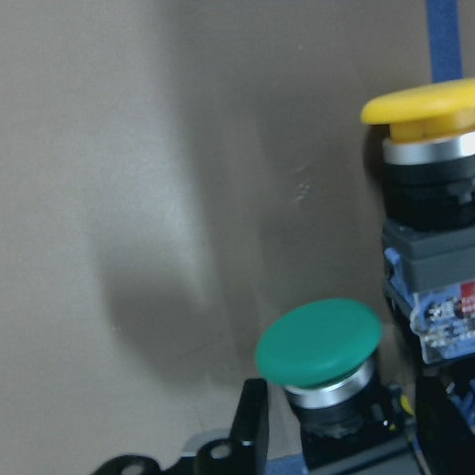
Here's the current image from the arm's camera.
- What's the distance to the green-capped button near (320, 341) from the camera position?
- It's about 5.2 in away.
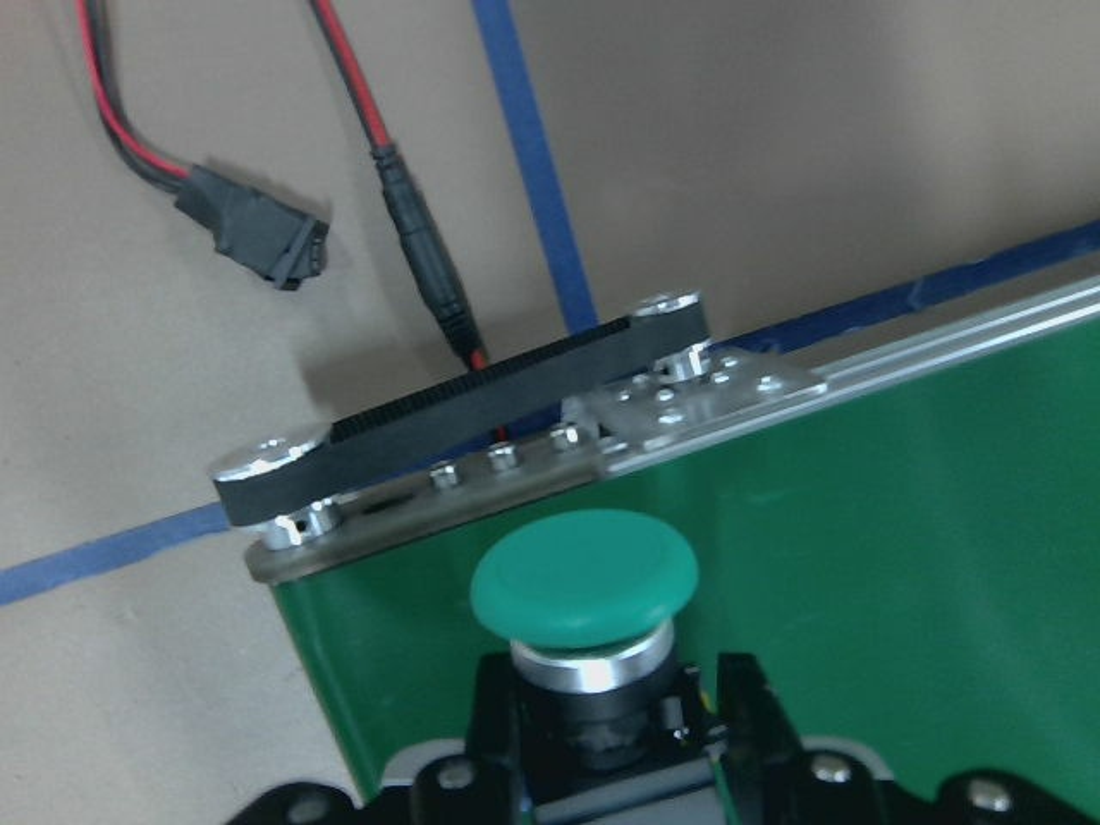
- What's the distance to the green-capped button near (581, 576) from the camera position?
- It's about 5.6 in away.
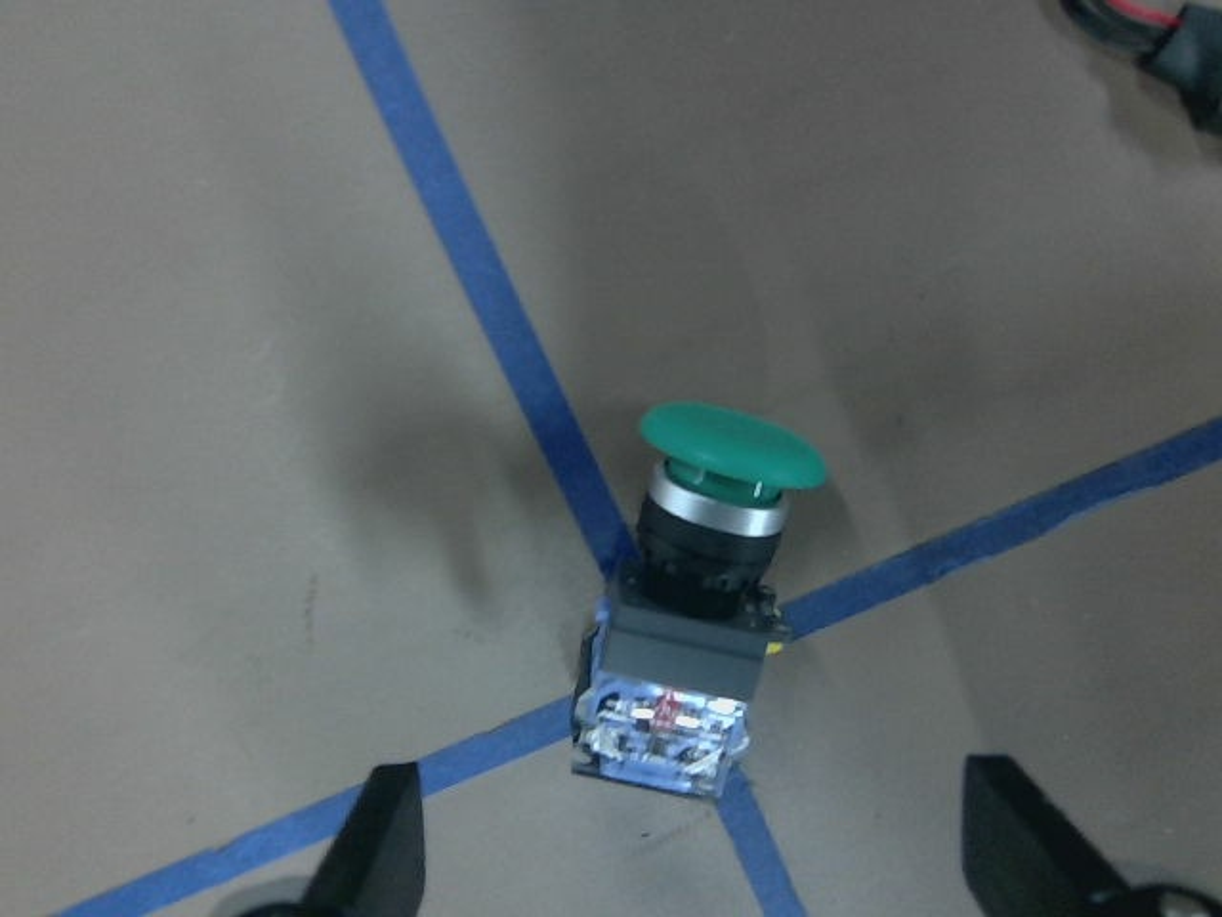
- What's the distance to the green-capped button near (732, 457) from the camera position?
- It's about 6.6 in away.
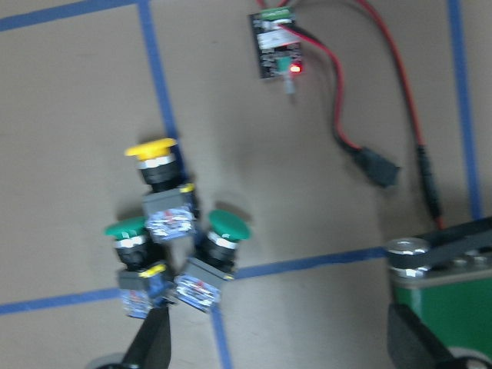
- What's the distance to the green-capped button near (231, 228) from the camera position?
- It's about 11.0 in away.
